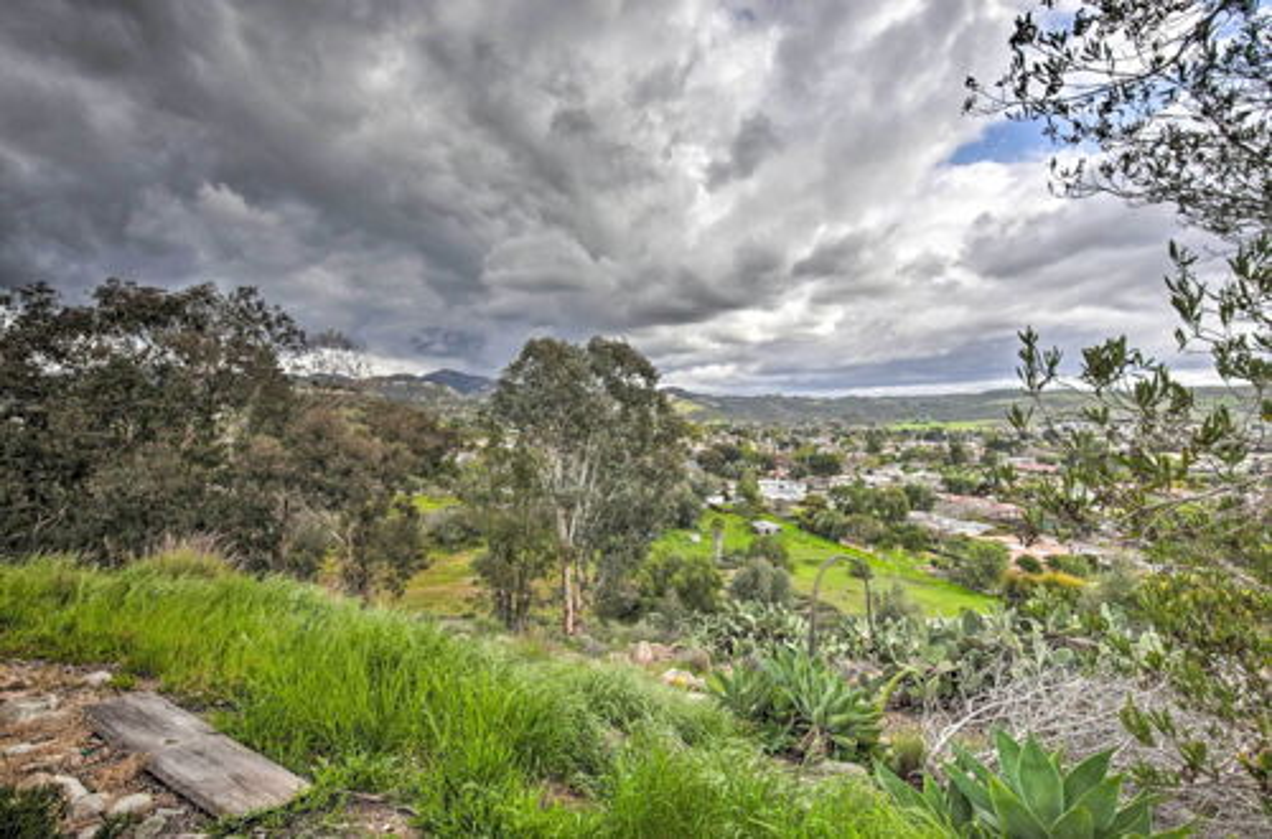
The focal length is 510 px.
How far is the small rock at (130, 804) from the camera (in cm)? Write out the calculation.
Edges: (107, 807), (154, 804)
Actual size ~ 17.3 cm
Apparent size = sqrt((154 - 107)**2 + (807 - 804)**2) = 47 px
Distance = focal length * actual size / apparent size = 510 * 17.3 / 47 = 187.7 cm
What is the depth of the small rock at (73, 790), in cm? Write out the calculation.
Edges: (56, 773), (78, 801)
Actual size ~ 13.2 cm
Apparent size = sqrt((78 - 56)**2 + (801 - 773)**2) = 36 px
Distance = focal length * actual size / apparent size = 510 * 13.2 / 36 = 187.0 cm
